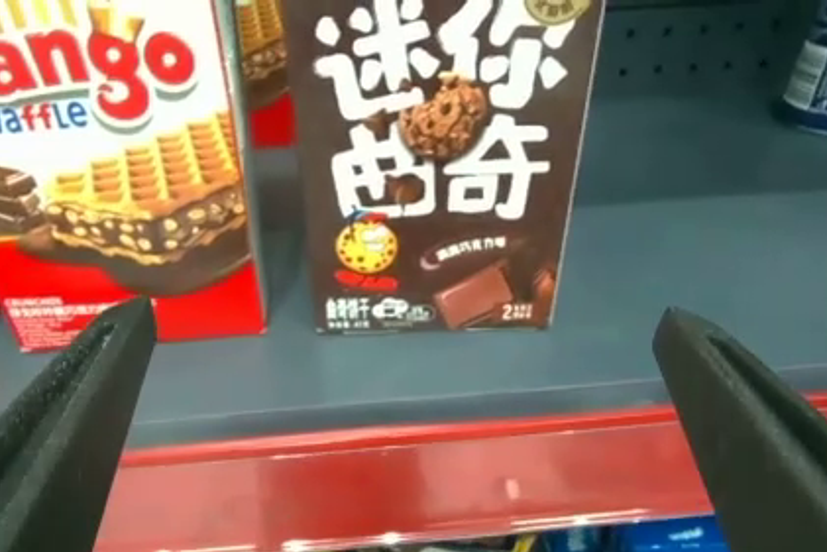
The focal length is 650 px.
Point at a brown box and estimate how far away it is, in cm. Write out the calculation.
Position in the image: (439, 85)
Opposite edges: (301, 165), (576, 165)
Size in the image = 576 − 301 = 275 px
Actual size ≈ 8.6 cm
Depth = focal length × actual size ÷ size in the image = 650 × 8.6 ÷ 275 = 20.3 cm
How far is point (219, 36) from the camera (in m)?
0.170
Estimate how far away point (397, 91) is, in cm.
18.7
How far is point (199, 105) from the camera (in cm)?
18.0
